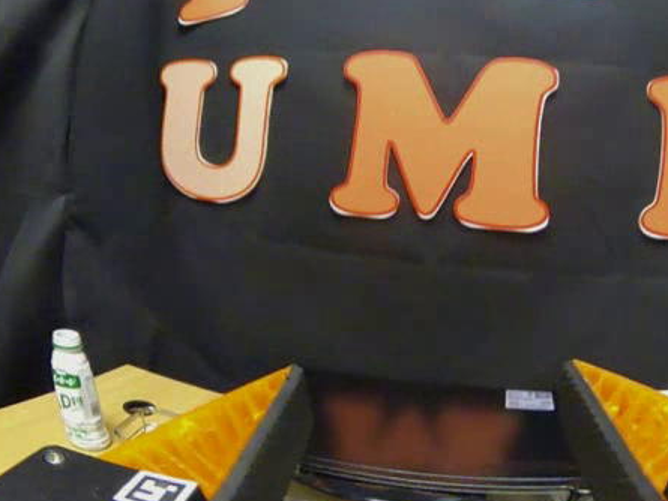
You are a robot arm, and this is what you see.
Which one is deeper in the image, the point at (557, 278) or the point at (297, 216)?
=> the point at (297, 216)
Identify whichever of the point at (521, 96) and the point at (293, 243) lies farther from the camera.
=> the point at (293, 243)
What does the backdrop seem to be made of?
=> It seems to be made of black fabric or sheeting.
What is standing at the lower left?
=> A small white and green bottle.
Can you tell me which is farther away, the green label at (78, 387) or the point at (309, 12)?
=> the point at (309, 12)
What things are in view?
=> There are large orange letters on a black backdrop, a small bottle and a metal clip on a wooden surface, and a gripper with orange pads.
What's the length of the vector from the point at (309, 12) to the green label at (78, 387)?
=> 0.736 m
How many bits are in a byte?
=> Eight bits.
